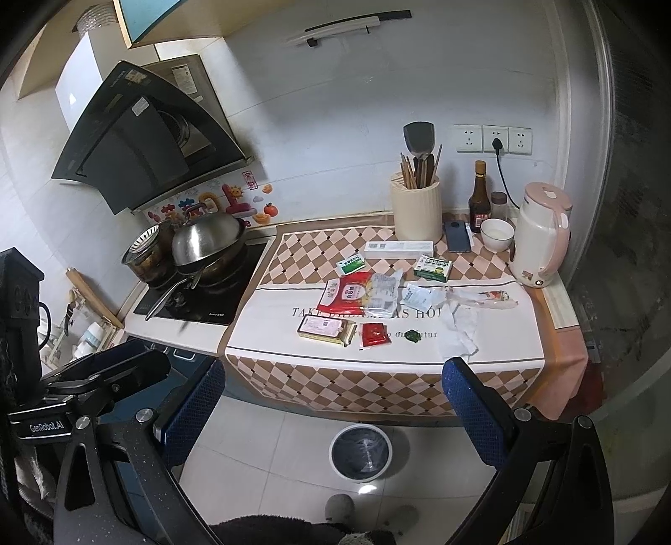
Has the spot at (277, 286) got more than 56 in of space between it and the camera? no
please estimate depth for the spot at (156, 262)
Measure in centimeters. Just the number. 88.6
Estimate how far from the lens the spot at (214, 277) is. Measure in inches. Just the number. 32.3
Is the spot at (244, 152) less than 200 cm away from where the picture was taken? yes
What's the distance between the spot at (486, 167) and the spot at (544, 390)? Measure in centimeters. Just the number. 67.5
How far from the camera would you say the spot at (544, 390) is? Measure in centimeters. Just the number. 46.4
